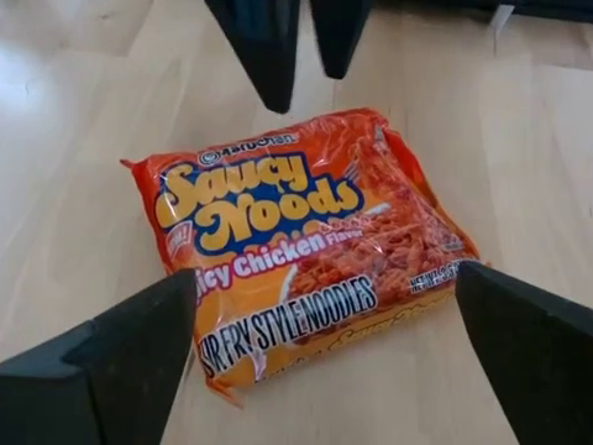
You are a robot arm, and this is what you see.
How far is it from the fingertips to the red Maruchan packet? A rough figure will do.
6 cm

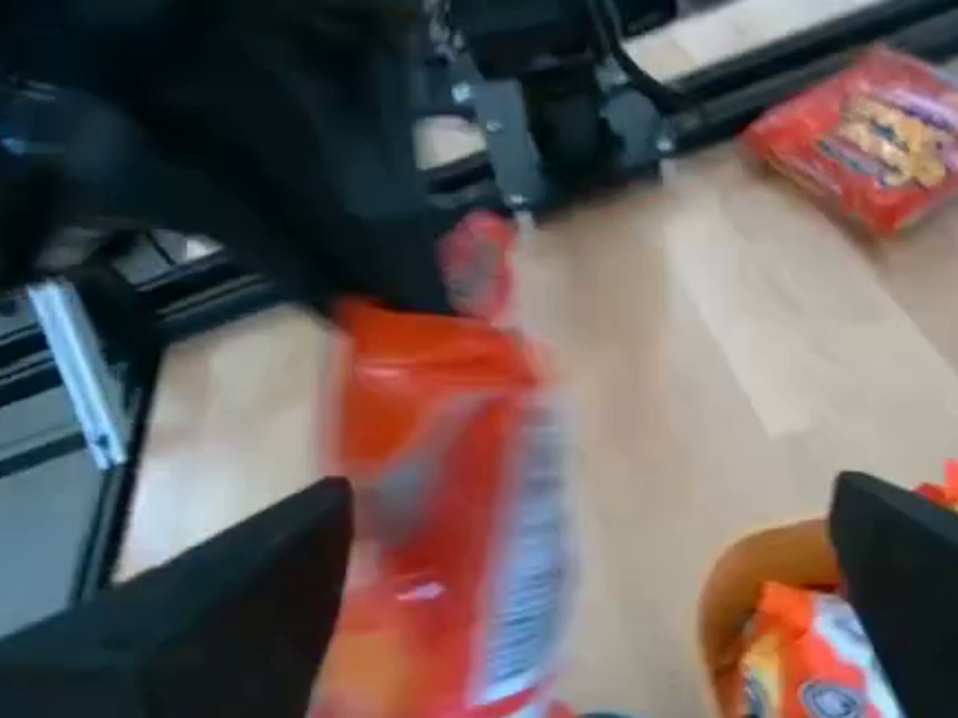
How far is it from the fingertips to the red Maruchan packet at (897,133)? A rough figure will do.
41 cm

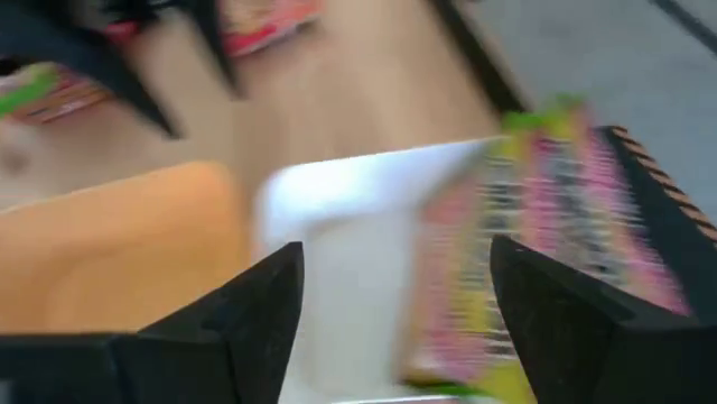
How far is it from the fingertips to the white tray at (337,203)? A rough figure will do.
18 cm

